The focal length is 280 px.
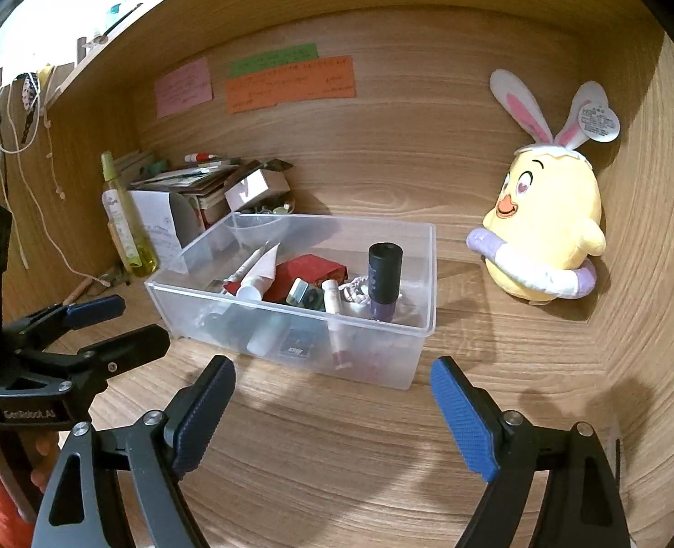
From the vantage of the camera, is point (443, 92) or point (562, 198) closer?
point (562, 198)

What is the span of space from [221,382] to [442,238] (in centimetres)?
38.1

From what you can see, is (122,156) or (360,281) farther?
(122,156)

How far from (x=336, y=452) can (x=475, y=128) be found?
1.276 feet

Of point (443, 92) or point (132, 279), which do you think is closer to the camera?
point (443, 92)

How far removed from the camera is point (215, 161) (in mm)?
400

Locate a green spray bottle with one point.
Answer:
[123, 221]

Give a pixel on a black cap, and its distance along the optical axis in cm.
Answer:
(383, 275), 20.8 cm

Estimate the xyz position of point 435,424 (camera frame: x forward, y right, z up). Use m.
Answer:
(0.178, 0.074, -0.111)

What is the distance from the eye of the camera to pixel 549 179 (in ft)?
0.654

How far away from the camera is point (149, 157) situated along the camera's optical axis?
44.1 cm

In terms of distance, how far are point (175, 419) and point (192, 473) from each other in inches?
5.66

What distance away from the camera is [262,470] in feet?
0.511

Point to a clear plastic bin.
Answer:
[417, 275]

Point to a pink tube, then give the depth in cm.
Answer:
[262,267], 28.0 cm

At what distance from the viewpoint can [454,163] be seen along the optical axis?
0.337 meters

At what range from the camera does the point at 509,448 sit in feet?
0.187

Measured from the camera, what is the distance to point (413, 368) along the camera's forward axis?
0.619ft

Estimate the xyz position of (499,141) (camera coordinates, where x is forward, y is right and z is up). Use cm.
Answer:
(29.7, 21.6, 17.9)

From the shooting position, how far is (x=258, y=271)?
27.0cm

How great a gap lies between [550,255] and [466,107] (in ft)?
0.712

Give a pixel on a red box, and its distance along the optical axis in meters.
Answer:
(308, 264), 0.310 meters
